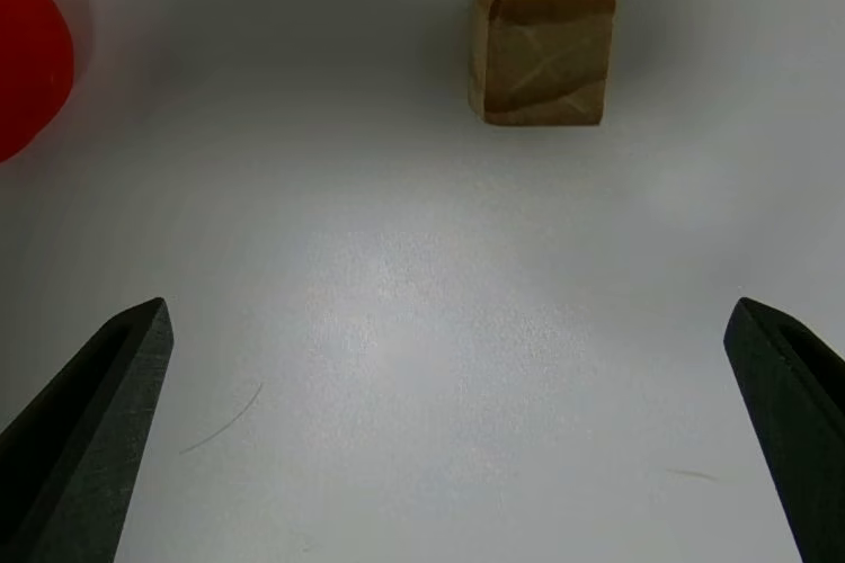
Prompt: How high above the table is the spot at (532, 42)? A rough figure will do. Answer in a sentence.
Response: Its height is 28 mm.

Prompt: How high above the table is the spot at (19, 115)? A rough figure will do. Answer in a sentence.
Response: Its height is 17 mm.

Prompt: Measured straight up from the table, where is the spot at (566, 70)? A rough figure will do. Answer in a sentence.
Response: Its height is 28 mm.

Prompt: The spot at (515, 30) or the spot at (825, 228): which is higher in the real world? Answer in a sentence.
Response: It's the spot at (515, 30).

